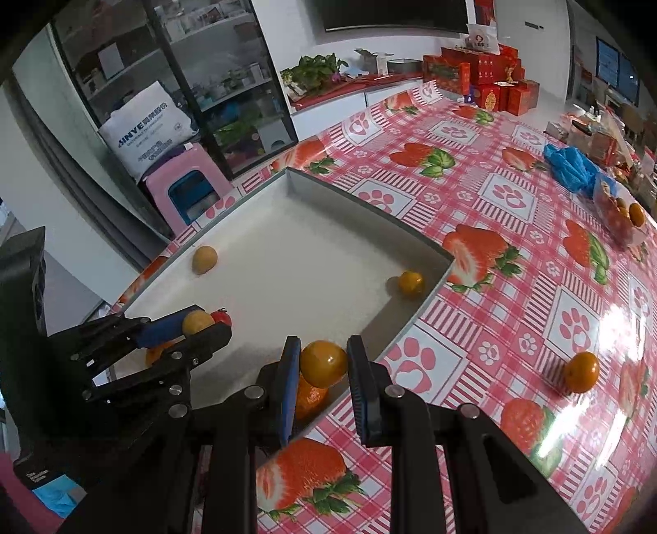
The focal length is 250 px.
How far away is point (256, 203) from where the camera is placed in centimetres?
27.2

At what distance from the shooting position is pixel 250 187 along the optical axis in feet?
0.922

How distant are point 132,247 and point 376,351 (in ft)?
3.806

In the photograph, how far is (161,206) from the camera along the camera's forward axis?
86.8 centimetres

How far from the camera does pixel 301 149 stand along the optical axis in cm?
29.9

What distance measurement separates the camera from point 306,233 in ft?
0.836

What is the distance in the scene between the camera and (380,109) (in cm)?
35.1

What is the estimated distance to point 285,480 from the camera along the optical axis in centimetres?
13.9

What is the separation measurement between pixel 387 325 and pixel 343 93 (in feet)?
5.345

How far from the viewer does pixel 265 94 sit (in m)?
1.100

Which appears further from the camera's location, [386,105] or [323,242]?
[386,105]

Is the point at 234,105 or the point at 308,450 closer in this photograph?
the point at 308,450

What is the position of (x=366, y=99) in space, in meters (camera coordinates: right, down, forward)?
(0.298, -1.226, 1.366)

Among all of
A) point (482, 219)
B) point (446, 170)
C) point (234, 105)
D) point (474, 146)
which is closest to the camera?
point (482, 219)

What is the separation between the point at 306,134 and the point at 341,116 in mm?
273

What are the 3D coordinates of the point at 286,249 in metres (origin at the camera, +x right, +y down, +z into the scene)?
(-0.036, -0.030, 0.249)

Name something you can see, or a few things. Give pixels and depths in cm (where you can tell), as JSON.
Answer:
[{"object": "blue plastic bag", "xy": [569, 164]}, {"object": "strawberry-print tablecloth", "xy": [513, 197], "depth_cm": 23.3}, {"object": "small red fruit", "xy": [221, 317]}, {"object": "small orange citrus", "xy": [322, 364], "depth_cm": 10.5}]

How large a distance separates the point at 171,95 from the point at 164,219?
1.837 feet
